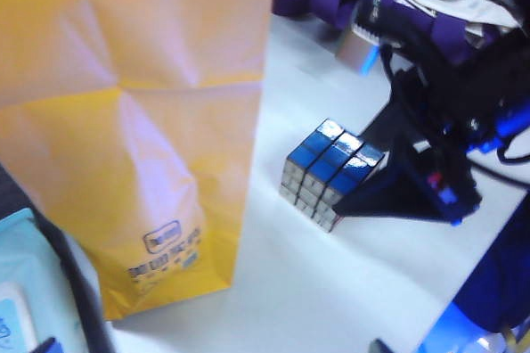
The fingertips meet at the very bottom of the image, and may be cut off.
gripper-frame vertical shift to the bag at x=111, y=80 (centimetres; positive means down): -4.6
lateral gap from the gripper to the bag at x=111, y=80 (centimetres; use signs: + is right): -3.4
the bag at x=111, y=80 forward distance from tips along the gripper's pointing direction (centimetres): 5.8
